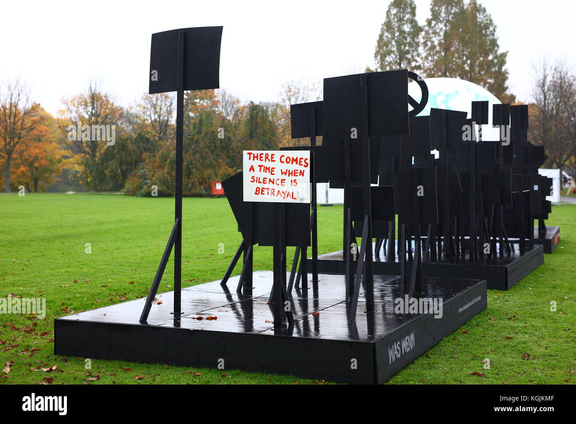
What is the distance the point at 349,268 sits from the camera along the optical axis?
7.91m

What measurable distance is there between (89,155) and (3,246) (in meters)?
37.4

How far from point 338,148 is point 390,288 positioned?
7.07 ft

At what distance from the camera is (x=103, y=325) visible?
264 inches

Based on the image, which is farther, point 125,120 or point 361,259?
point 125,120

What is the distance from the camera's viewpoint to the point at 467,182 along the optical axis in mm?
12172

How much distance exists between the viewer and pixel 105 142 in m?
61.0

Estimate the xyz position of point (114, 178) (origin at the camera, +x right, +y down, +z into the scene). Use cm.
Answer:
(-1339, -262, 4881)

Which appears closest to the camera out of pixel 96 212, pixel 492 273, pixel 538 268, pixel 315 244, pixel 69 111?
pixel 315 244

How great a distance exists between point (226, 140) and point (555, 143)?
28.8 metres

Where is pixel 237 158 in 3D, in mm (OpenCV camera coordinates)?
(-3635, -3857, 45312)

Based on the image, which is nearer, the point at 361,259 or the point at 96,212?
the point at 361,259

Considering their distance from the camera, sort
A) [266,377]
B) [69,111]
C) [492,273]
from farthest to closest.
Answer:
[69,111], [492,273], [266,377]

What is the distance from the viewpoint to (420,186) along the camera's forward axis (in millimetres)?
8156

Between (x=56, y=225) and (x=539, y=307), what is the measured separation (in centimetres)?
1824

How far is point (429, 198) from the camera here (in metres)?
8.15

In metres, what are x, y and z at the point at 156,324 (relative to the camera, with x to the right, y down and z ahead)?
(-1.38, 1.17, 6.61)

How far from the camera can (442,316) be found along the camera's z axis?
24.9 ft

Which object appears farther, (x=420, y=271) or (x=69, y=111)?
(x=69, y=111)

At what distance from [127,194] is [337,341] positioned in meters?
43.4

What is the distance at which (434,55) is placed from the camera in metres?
56.8

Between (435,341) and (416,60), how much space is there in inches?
2104
